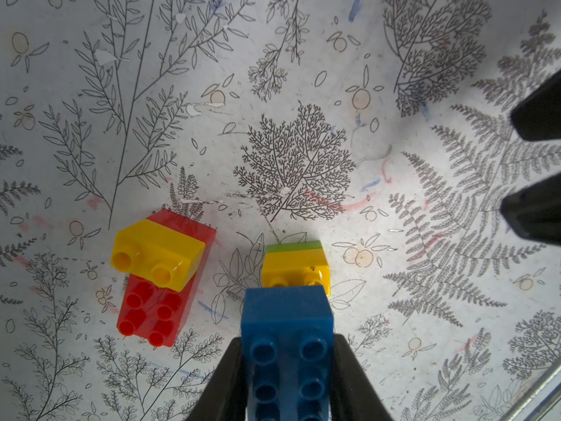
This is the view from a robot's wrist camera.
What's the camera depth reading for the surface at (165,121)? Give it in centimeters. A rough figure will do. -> 12 cm.
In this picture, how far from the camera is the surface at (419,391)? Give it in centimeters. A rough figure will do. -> 16 cm.
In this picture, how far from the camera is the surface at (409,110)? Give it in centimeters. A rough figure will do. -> 12 cm.
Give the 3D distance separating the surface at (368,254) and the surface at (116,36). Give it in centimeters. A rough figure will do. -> 17 cm.
